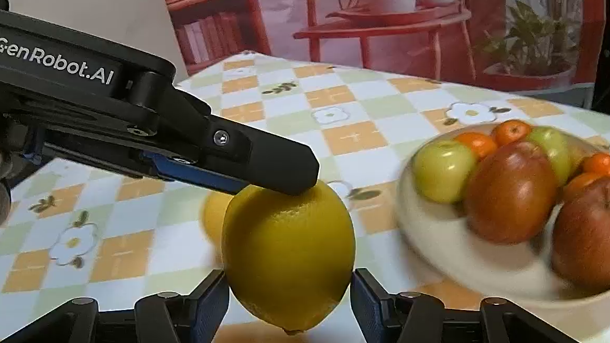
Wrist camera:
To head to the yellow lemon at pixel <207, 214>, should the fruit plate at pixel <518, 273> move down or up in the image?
Up.
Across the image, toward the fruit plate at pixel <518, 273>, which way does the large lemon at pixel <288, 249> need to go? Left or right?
Right.
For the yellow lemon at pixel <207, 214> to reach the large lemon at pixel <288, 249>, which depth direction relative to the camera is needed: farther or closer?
Closer.
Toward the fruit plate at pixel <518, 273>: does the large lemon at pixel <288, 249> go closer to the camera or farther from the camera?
Farther.
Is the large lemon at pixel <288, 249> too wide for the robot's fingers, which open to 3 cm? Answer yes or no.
Yes.
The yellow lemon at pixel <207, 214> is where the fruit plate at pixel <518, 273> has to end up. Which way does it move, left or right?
Left.
